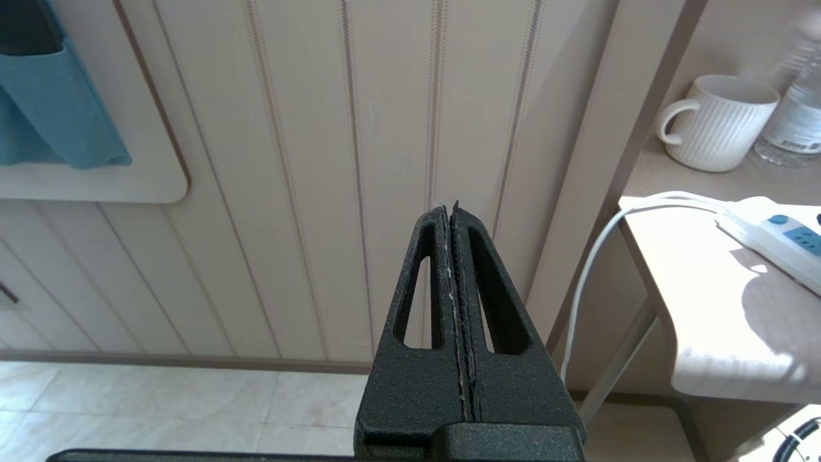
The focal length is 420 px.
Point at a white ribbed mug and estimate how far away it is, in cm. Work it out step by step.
Position in the image: (728, 106)
Edges: (684, 164), (737, 77)
Size in the image = √((737 - 684)² + (164 - 77)²) = 102 px
True size ≈ 13.0 cm
Depth = focal length · true size / size in the image = 420 · 13.0 / 102 = 53.5 cm
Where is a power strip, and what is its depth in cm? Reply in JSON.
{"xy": [753, 222], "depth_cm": 46.5}
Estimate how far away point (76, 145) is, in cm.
55.1
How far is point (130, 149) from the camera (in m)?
0.58
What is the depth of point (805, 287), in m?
0.41
